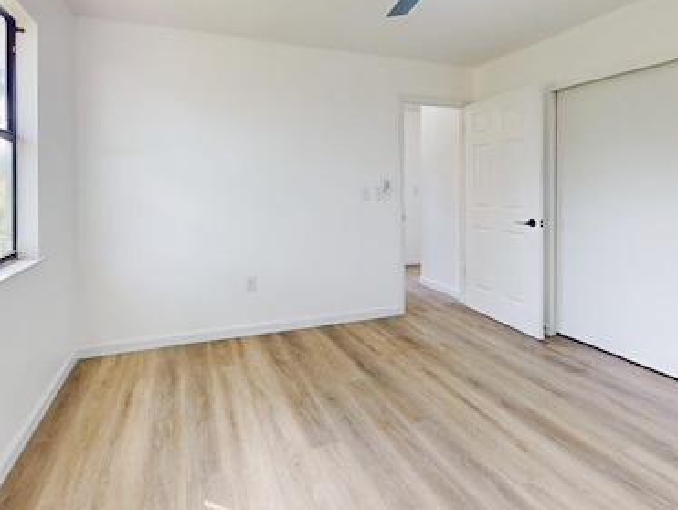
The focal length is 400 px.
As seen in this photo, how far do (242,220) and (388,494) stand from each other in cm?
213

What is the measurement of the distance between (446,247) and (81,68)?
3758 mm

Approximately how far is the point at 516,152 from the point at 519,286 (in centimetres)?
110

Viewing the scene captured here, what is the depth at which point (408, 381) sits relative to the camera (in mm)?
2647

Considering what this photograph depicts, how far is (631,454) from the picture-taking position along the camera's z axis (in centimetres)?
197

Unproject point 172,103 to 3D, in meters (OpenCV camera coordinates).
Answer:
(-1.24, -1.18, 2.87)

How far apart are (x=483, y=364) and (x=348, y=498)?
1445 mm

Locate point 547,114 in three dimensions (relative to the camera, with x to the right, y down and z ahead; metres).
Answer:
(1.71, -1.18, 3.05)

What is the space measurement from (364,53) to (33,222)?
8.80ft

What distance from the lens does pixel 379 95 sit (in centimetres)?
340

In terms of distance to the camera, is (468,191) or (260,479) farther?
(468,191)

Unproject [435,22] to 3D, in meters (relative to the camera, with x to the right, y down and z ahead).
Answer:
(0.70, -1.69, 2.59)

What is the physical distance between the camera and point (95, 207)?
9.35ft

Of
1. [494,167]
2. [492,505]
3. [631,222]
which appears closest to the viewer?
[492,505]

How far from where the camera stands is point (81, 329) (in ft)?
9.75

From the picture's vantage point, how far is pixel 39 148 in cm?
208

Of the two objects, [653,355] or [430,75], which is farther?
[430,75]

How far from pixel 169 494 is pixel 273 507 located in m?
0.43

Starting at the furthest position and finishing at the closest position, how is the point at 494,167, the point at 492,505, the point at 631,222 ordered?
the point at 494,167 → the point at 631,222 → the point at 492,505

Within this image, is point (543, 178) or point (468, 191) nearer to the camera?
point (543, 178)

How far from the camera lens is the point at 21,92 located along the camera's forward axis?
201cm

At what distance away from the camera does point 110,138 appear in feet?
9.15

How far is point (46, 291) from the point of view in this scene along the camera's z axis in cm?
232
